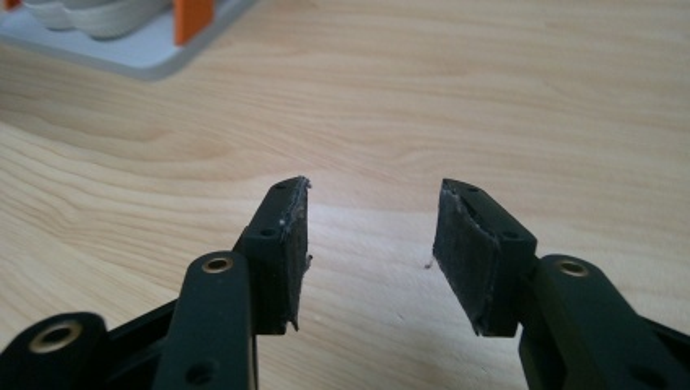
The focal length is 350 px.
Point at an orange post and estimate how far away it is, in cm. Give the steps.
Position in the image: (192, 20)
Endpoints: (174, 22), (209, 22)
Apparent span = 209 - 174 = 35 px
True span ≈ 2.6 cm
Distance = focal length · true span / apparent span = 350 · 2.6 / 35 = 26.0 cm
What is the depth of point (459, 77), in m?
0.213
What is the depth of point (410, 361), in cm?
12.8
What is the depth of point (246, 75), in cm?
24.3
